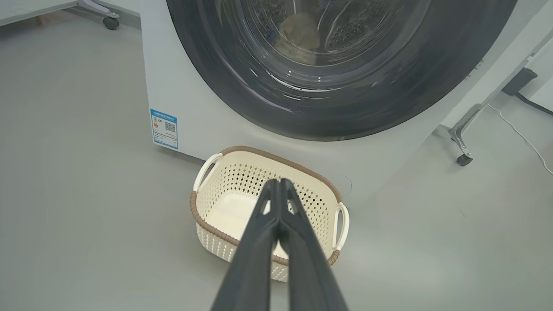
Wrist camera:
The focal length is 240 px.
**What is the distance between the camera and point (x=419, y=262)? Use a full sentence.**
Point (x=419, y=262) appears at a camera distance of 62.9 centimeters.

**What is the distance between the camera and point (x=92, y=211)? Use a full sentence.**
Point (x=92, y=211) appears at a camera distance of 50.4 centimeters.

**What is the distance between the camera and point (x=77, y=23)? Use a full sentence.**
Point (x=77, y=23) appears at a camera distance of 103.5 centimeters.

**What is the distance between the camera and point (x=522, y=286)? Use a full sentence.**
Point (x=522, y=286) appears at a camera distance of 67.3 centimeters.

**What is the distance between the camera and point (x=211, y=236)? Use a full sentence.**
Point (x=211, y=236) appears at a camera distance of 41.1 centimeters.

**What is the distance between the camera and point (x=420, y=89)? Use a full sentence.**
Point (x=420, y=89) appears at a camera distance of 36.4 centimeters.

